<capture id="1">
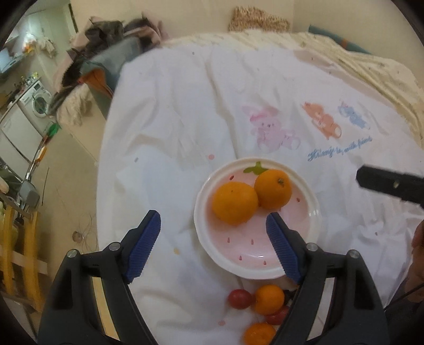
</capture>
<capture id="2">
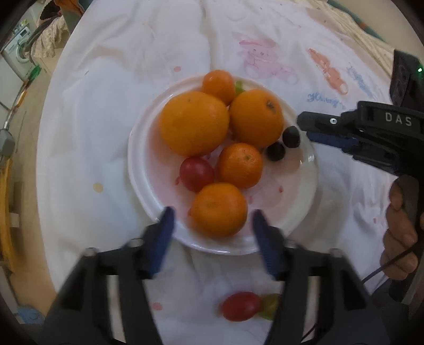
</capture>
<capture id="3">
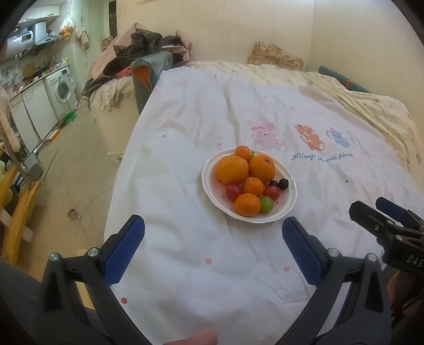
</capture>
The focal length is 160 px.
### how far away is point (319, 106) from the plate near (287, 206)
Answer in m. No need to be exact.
The real-world distance between the plate near (287, 206) and point (319, 106) is approximately 0.69 m.

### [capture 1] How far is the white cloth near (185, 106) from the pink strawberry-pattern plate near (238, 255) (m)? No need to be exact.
The white cloth near (185, 106) and the pink strawberry-pattern plate near (238, 255) sit about 0.34 m from each other.

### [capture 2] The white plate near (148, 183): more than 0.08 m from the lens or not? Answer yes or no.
Yes.

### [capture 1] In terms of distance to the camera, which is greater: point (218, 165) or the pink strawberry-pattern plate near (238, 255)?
Looking at point (218, 165) and the pink strawberry-pattern plate near (238, 255), the one further back is point (218, 165).

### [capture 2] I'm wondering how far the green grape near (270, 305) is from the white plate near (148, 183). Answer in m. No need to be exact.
The direct distance between the white plate near (148, 183) and the green grape near (270, 305) works out to 0.17 m.

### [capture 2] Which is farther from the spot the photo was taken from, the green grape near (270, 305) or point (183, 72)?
Comparing point (183, 72) and the green grape near (270, 305), the more distant object is point (183, 72).

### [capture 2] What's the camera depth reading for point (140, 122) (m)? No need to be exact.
Relative to the camera, point (140, 122) sits at a depth of 0.14 m.

